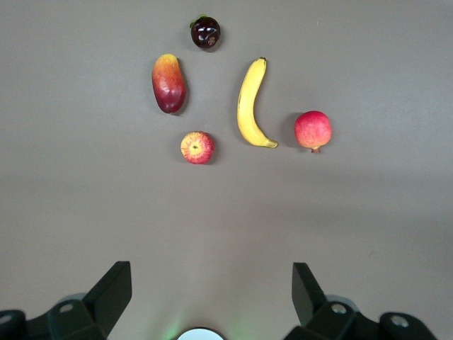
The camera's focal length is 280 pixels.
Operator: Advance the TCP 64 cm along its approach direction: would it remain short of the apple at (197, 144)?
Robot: no
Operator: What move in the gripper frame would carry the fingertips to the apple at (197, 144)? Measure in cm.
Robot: You'd move 5.6 cm left, 8.5 cm up and 41.7 cm forward.
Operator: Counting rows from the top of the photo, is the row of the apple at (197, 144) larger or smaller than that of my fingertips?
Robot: The row number is smaller for the apple at (197, 144).
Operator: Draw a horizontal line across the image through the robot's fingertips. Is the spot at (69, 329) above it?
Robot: No.
